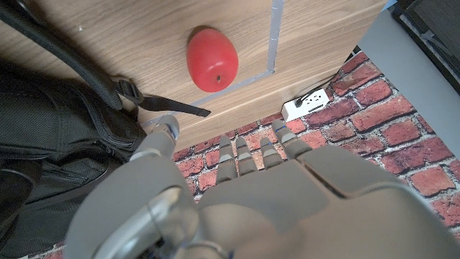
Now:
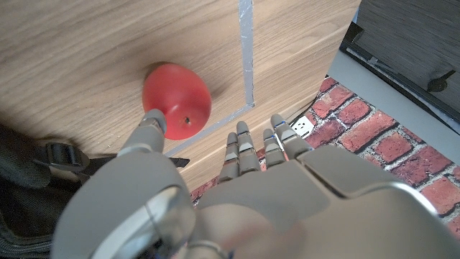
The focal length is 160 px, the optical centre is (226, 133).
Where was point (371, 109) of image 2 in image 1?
[393, 93]
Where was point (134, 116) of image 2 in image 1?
[175, 67]
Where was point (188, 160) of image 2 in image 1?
[209, 112]
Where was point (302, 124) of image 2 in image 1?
[318, 97]
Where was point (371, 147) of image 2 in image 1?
[379, 129]
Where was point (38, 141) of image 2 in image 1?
[111, 77]
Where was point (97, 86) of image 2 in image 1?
[154, 41]
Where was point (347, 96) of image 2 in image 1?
[372, 76]
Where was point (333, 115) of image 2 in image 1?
[351, 94]
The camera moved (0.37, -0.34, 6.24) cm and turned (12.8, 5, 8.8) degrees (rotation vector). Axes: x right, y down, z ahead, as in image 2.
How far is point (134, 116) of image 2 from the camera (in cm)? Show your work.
Match in image 1: (175, 67)
Lens distortion: small, but non-square pixels can throw off triangulation
Depth by eye ≈ 21.7 cm
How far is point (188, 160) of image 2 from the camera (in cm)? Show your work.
Match in image 1: (209, 112)
Lens distortion: small
Without the rotation = (209, 112) rotated by (-12.8, -5, -8.8) degrees = (194, 152)
Parallax in y = 152 - 160 = -8 px, too small to triangulate
Depth by eye ≈ 37.4 cm
